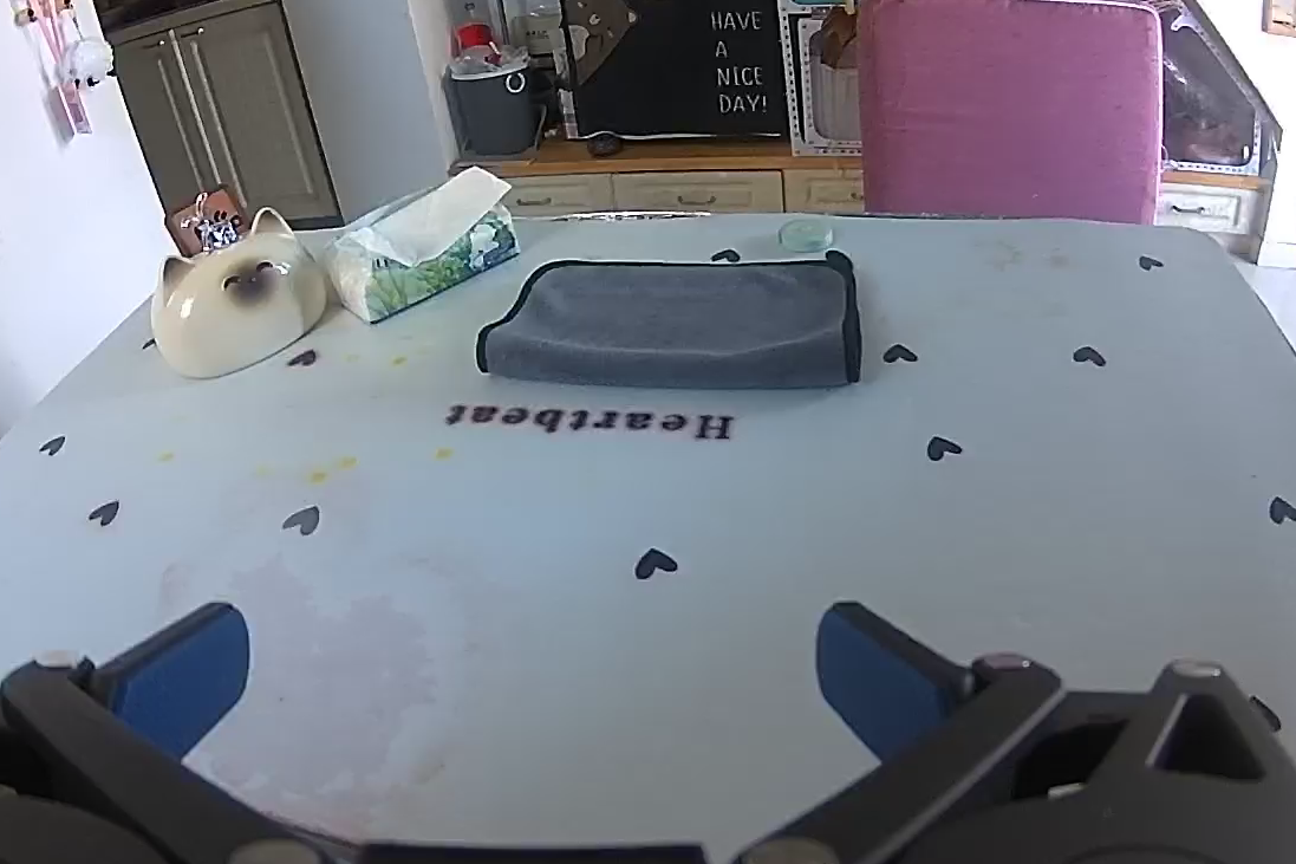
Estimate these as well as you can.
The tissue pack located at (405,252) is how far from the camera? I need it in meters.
The tissue pack located at (405,252) sits about 0.806 m away.
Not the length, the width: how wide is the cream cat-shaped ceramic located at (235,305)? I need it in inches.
Maybe 4.4 in.
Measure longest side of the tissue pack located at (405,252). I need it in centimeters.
It comes to about 18.0 cm.
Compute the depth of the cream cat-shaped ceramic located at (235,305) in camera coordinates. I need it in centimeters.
Somewhere near 76.8 cm.
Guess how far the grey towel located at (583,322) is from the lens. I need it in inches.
Close to 29.0 in.
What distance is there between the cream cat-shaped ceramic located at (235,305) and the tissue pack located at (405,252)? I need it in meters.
My estimate is 0.165 m.
